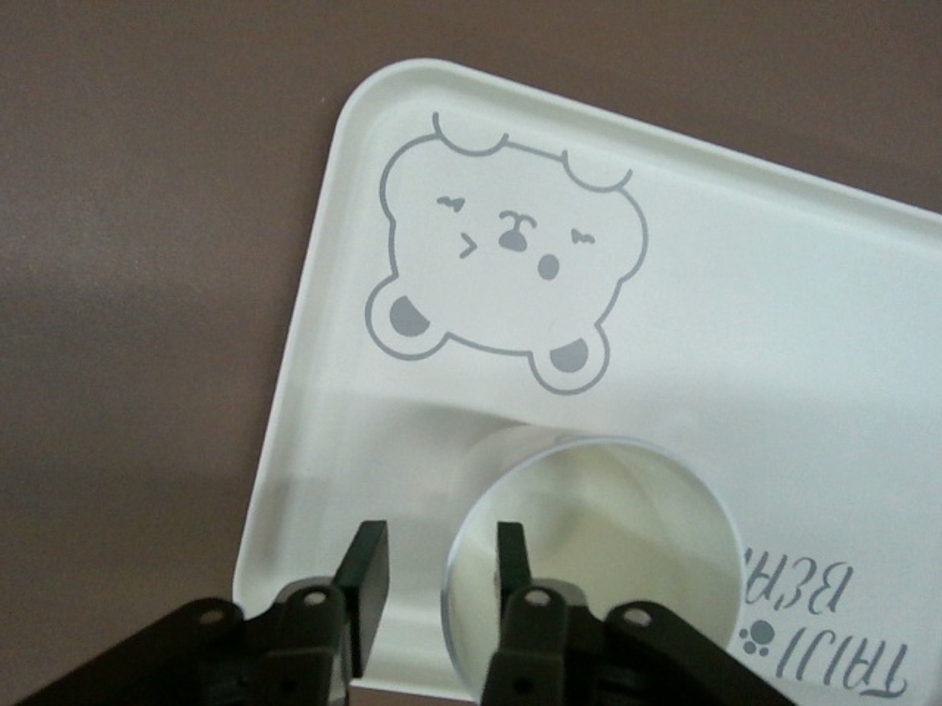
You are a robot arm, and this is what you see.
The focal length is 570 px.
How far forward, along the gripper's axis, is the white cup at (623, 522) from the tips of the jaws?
Around 1.7 inches
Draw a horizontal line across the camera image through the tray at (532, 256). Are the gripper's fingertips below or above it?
Below
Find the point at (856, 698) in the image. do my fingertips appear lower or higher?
Higher
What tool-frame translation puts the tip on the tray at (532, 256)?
Right: 1.2 inches, up: 3.8 inches, forward: 2.3 inches
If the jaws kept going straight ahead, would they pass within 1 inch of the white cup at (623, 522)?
No
